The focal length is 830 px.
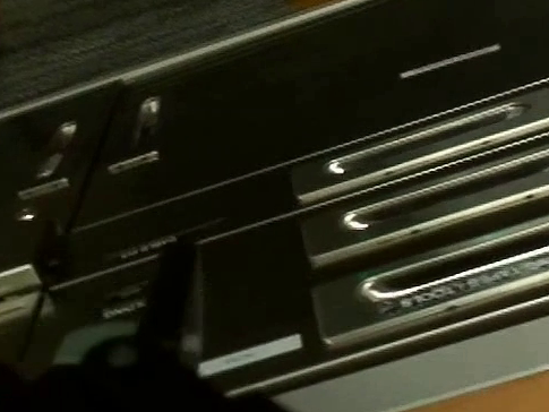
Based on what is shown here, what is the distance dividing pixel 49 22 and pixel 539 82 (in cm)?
79.4

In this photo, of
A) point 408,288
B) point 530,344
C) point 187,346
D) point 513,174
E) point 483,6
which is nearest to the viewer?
point 187,346

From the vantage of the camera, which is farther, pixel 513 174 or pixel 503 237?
pixel 513 174

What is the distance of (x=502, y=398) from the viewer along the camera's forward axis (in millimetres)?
364

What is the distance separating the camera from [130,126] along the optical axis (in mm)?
830

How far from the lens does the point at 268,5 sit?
1.17 metres

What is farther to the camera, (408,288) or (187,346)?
(408,288)

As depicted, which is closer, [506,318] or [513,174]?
[506,318]

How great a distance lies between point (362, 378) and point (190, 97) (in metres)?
0.51

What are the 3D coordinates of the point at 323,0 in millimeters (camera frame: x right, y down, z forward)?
(69, -292, 1163)

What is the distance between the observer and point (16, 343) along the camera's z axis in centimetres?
52.0

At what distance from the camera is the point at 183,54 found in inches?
39.98

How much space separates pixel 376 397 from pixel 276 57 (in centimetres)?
55.6

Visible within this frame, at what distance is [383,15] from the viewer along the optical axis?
892 mm

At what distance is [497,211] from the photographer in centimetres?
47.1

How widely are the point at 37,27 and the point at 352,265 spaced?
85.4 centimetres

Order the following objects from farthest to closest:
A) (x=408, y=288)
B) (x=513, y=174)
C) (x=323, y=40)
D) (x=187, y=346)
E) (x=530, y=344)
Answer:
(x=323, y=40)
(x=513, y=174)
(x=408, y=288)
(x=530, y=344)
(x=187, y=346)

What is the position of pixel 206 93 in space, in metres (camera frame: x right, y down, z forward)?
(-0.070, -0.116, 0.850)

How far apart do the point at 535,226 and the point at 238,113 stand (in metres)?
0.37

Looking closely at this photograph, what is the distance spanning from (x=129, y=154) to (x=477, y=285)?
0.41 m

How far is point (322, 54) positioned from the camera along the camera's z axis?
83.8cm

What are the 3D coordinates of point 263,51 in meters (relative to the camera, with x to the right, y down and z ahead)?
(-0.013, -0.173, 0.918)

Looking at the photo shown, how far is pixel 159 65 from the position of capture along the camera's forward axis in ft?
3.34
